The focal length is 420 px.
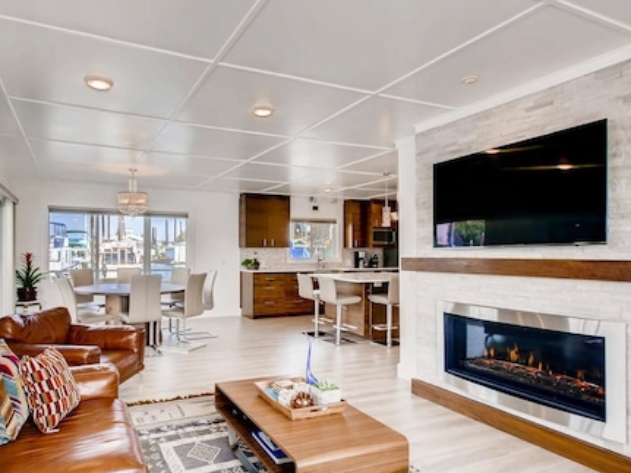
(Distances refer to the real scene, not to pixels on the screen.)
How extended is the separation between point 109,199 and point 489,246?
20.0ft

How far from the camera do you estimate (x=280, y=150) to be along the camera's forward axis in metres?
4.70

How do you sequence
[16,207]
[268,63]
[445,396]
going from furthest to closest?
1. [16,207]
2. [445,396]
3. [268,63]

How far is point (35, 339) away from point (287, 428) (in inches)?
89.5

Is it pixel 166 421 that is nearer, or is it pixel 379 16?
pixel 379 16

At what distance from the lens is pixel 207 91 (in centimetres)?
292

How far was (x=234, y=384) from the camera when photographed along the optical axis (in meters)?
2.83

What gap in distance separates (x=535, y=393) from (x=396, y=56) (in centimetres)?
243

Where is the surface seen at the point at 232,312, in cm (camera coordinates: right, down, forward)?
(-168, 151, 801)

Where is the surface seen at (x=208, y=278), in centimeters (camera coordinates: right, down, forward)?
(-196, 77, 733)

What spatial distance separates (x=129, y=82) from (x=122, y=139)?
1.55 m

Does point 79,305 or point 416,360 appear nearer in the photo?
point 416,360

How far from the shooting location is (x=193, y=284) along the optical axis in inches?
209

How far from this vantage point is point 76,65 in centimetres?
240

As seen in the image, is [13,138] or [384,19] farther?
[13,138]

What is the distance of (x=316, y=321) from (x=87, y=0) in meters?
5.24

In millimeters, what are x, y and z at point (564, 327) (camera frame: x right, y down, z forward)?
(1568, 589, 2901)

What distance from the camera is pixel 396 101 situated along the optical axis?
10.9 feet

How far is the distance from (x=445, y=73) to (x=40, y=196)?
6.41 metres

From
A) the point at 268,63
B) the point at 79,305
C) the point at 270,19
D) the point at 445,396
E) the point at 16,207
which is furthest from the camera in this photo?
the point at 16,207

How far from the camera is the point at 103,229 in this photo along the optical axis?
694 centimetres

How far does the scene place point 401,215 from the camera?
4273 millimetres

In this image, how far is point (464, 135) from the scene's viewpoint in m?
3.64
